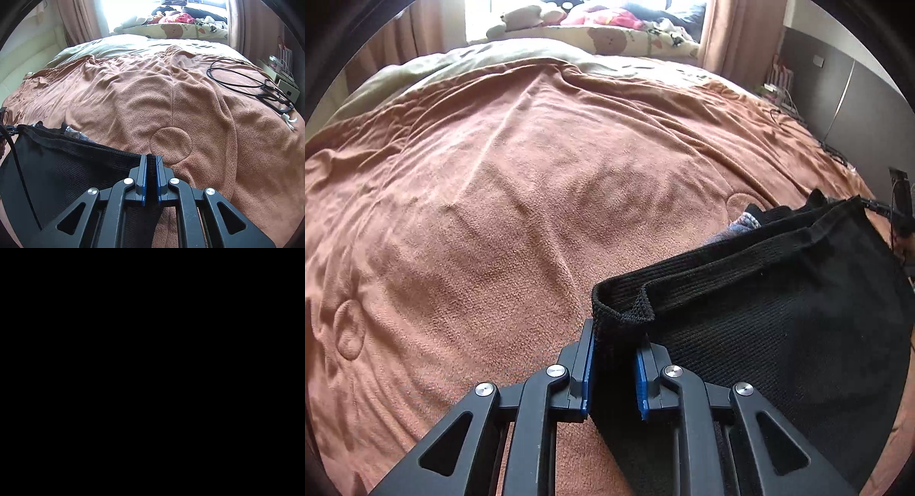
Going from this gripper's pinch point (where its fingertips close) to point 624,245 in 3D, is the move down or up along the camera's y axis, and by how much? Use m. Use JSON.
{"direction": "up", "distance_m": 0.049}

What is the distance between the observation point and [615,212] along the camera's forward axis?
0.178 metres

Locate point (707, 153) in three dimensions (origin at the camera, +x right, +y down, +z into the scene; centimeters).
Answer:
(11.5, -13.3, 24.1)

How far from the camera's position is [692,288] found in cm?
13.1

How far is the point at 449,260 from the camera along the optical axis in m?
0.134

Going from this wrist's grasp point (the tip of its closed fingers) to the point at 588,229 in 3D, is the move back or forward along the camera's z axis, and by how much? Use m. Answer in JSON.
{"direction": "forward", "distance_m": 0.037}

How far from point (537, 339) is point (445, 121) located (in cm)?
36.7

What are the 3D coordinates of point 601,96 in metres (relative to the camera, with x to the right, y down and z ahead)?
(-0.014, -0.266, 0.301)

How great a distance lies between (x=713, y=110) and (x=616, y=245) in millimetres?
345

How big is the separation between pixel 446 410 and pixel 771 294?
0.764ft

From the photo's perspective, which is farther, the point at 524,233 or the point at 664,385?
the point at 524,233

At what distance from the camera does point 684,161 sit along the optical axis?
222 millimetres

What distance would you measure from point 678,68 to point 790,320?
1.093 meters

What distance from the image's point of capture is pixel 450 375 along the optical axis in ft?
0.339

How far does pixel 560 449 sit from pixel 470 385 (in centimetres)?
6.2

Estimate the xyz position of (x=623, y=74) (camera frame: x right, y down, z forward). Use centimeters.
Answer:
(3.6, -51.5, 47.8)

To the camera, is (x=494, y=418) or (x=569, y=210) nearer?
(x=494, y=418)

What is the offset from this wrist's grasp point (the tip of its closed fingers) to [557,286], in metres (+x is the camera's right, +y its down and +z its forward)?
(-0.033, -0.021, 0.010)

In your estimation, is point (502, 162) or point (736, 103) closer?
point (502, 162)

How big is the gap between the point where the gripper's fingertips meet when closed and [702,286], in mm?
60

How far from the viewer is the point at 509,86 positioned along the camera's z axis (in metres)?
0.298

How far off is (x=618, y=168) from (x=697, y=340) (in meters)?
0.157

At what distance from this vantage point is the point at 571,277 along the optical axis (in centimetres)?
14.5

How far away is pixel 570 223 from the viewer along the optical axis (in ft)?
0.539

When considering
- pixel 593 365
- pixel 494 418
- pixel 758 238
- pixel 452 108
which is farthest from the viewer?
pixel 452 108

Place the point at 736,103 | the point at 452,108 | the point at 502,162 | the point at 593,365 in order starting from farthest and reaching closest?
the point at 736,103
the point at 452,108
the point at 502,162
the point at 593,365

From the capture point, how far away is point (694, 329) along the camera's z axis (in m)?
0.128
